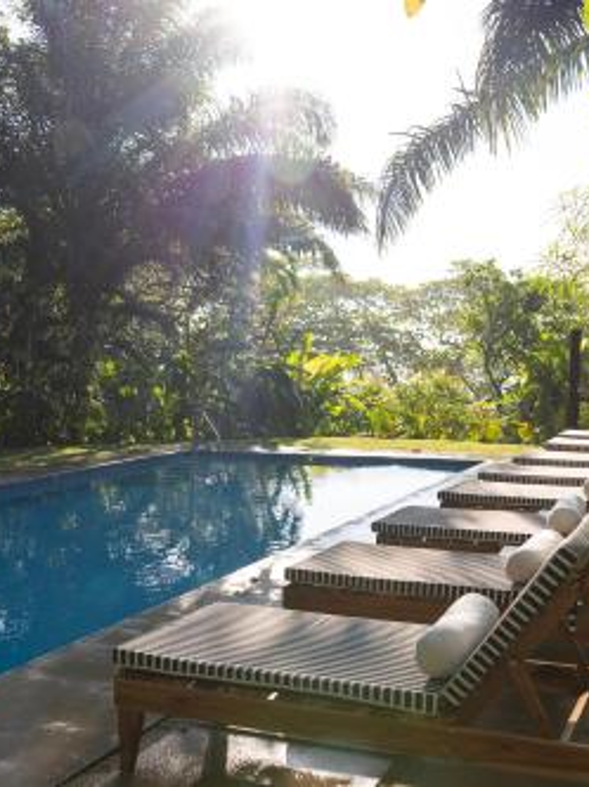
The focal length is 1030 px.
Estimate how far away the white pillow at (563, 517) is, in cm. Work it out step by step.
Edge pixels: (577, 497), (555, 531)
True span ≈ 16.0 cm
Span in the image = sqrt((577 - 555)^2 + (531 - 497)^2) = 40 px
Distance from the camera = focal length * true span / span in the image = 1030 * 16.0 / 40 = 412.0 cm
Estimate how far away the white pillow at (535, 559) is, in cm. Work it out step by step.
Edge pixels: (556, 531), (508, 579)
True span ≈ 23.4 cm
Span in the image = sqrt((556 - 508)^2 + (579 - 531)^2) = 68 px
Distance from the camera = focal length * true span / span in the image = 1030 * 23.4 / 68 = 354.4 cm
